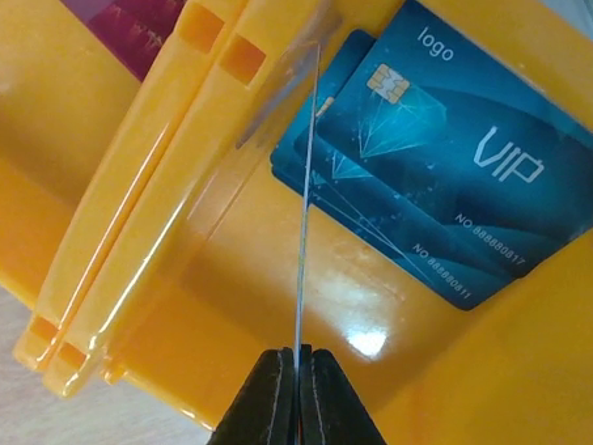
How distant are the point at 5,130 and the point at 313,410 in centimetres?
18.5

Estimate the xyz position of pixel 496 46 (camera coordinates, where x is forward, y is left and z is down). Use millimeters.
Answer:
(79, -32, -28)

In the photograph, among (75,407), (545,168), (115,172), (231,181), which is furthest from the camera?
(75,407)

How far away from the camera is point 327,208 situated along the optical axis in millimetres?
179

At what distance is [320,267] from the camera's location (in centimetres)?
19.3

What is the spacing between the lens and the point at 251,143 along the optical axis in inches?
6.58

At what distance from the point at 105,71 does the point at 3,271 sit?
0.078 m

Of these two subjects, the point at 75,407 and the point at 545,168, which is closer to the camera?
the point at 545,168

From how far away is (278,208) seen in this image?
188mm

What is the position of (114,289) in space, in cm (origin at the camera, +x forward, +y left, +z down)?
(11.8, 4.2, 1.5)

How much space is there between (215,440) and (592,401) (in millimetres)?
95

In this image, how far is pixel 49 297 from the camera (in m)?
0.126

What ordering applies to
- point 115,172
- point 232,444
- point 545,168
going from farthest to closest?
point 545,168 → point 115,172 → point 232,444

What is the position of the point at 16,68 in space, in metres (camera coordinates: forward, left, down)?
(0.189, 0.106, -0.058)

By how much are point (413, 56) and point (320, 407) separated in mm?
112

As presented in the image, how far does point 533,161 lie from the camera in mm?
155

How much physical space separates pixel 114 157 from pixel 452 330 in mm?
137

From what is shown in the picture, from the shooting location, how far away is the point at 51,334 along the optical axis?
0.131 m

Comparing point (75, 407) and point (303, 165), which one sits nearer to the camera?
point (303, 165)

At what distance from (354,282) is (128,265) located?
0.098 meters

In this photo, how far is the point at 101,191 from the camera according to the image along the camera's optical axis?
0.359ft

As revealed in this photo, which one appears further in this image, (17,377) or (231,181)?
(17,377)

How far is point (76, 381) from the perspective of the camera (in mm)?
137
